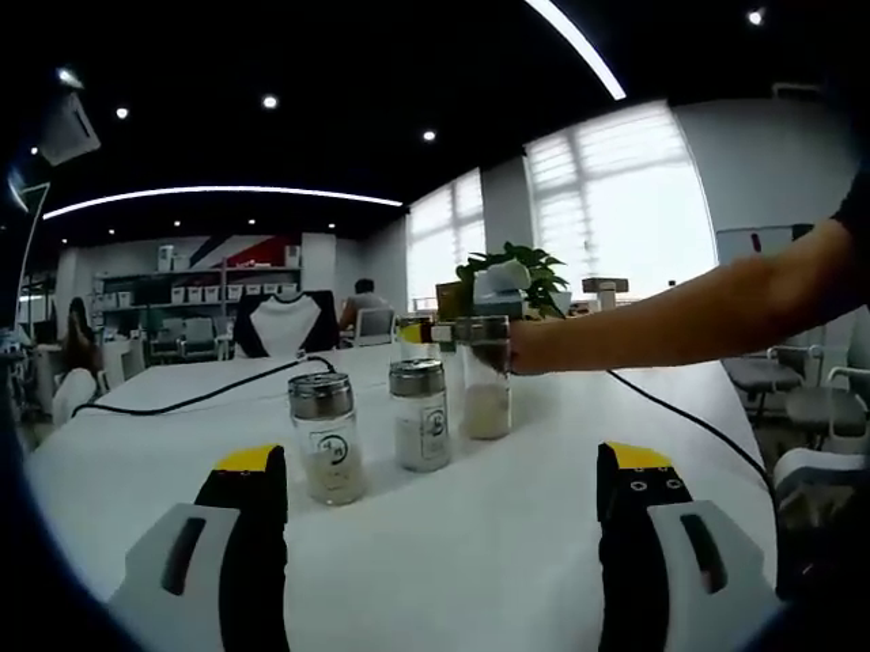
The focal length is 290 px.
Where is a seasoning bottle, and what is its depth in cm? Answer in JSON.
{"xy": [415, 379], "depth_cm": 21.1}
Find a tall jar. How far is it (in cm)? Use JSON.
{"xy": [321, 397], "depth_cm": 16.1}
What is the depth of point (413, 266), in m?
4.346
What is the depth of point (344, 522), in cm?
14.1
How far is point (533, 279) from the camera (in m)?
0.870
